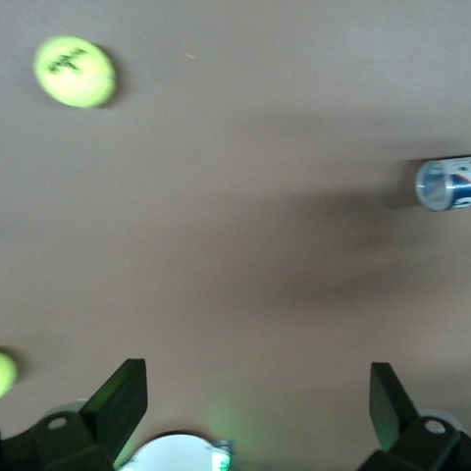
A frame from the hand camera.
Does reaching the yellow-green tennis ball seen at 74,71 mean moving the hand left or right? left
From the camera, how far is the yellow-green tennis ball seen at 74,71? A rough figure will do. 37 cm
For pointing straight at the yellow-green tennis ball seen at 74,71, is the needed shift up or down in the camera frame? up
